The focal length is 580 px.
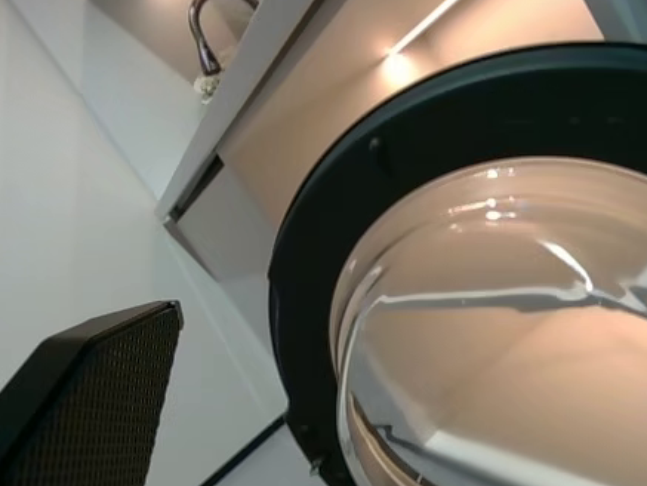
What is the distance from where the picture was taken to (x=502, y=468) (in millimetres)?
374

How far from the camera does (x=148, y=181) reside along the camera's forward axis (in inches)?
64.16

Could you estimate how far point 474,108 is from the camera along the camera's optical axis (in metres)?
0.315

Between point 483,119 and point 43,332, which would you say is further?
point 43,332

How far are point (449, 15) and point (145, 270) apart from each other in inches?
41.12

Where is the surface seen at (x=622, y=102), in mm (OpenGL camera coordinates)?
(151, 71, -285)

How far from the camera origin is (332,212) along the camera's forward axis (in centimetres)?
37.7

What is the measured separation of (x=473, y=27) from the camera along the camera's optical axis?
100.2cm

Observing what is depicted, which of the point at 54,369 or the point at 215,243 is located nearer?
the point at 54,369

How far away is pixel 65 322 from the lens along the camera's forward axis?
153.9 centimetres

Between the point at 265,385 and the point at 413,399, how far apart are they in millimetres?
1403

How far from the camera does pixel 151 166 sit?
163.6 cm

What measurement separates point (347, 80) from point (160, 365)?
1013 mm

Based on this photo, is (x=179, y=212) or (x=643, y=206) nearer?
(x=643, y=206)

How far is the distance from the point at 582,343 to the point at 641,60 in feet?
0.497

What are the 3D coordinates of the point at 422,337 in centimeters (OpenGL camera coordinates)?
(6.1, -5.8, -35.4)

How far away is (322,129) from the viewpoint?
3.409ft

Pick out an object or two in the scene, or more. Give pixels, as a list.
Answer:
- round glass door (545, 365)
